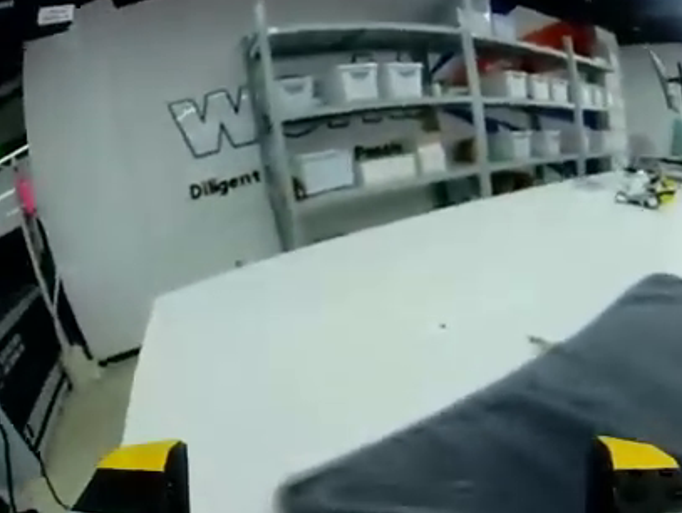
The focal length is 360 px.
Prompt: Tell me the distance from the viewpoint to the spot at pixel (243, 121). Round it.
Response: 2.4 meters

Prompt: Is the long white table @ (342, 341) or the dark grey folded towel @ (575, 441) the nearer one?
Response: the dark grey folded towel

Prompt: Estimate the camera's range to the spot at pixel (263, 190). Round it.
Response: 2.6 meters

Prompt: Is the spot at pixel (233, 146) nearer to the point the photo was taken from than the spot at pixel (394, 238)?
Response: no

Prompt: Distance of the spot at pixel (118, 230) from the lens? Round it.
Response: 2.1 meters

